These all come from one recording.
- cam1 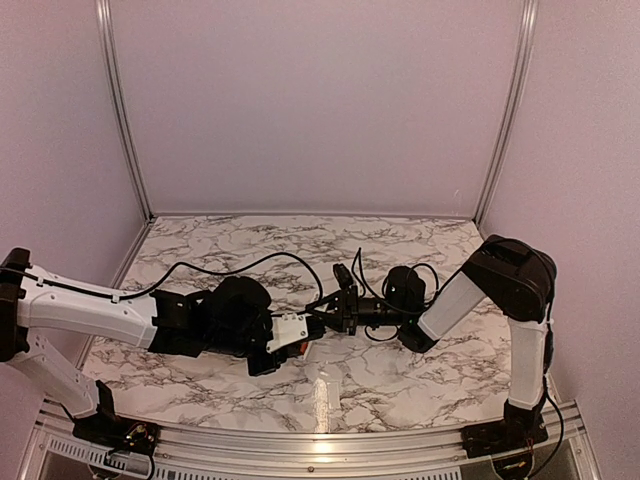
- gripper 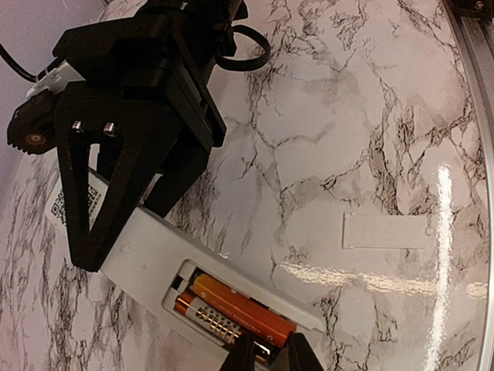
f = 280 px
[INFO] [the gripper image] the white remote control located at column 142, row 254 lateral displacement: Left by 0.054 metres
